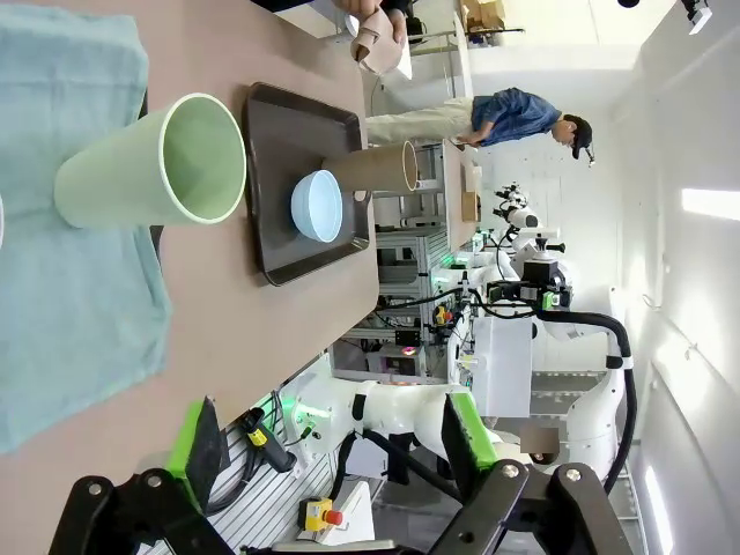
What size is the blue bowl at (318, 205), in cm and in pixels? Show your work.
True span ≈ 10.5 cm
Edges: (316, 171), (316, 241)
Span in pixels = 241 − 171 = 70 px
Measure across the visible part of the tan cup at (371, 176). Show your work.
True span ≈ 7.7 cm
Edges: (366, 149), (374, 192)
Span in pixels = √((374 − 366)² + (192 − 149)²) = 44 px
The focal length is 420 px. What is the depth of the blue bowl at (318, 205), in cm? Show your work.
Distance = focal length × true span ÷ span in pixels = 420 × 10.5 ÷ 70 = 63.0 cm
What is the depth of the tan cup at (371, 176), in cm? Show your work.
Distance = focal length × true span ÷ span in pixels = 420 × 7.7 ÷ 44 = 73.5 cm
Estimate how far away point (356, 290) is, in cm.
91.2
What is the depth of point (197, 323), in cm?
46.9
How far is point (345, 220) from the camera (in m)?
0.836
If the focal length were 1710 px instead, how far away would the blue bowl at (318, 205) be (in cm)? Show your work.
Distance = focal length × true span ÷ span in pixels = 1710 × 10.5 ÷ 70 = 256.5 cm
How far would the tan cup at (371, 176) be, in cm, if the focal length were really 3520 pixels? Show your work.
Distance = focal length × true span ÷ span in pixels = 3520 × 7.7 ÷ 44 = 616.0 cm
